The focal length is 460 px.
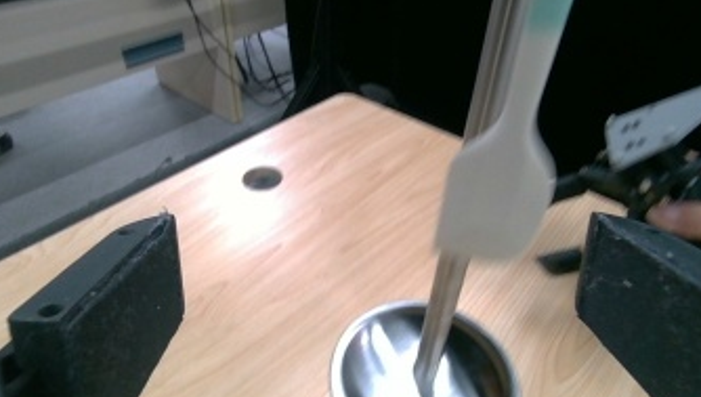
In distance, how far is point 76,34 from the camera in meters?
1.258

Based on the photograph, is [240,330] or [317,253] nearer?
[240,330]

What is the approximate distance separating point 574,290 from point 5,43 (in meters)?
1.395

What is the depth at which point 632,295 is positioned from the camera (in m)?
0.080

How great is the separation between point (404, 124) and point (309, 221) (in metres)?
0.249

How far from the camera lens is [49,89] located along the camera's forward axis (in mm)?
1262

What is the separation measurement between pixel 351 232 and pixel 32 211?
1.321 metres

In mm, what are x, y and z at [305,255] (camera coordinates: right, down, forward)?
(-47, 58, 463)

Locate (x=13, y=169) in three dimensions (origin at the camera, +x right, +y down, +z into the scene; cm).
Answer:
(-117.5, -10.3, 152.6)

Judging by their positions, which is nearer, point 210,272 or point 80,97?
point 210,272

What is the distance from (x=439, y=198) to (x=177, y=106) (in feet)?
5.436

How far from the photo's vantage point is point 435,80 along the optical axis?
1624mm

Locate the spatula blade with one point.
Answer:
(498, 192)

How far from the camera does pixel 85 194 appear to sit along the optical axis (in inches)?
56.52

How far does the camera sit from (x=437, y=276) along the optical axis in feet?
0.965

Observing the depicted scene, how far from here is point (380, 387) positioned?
0.352 metres

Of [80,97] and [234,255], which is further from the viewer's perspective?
[80,97]

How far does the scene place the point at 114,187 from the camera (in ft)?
4.812
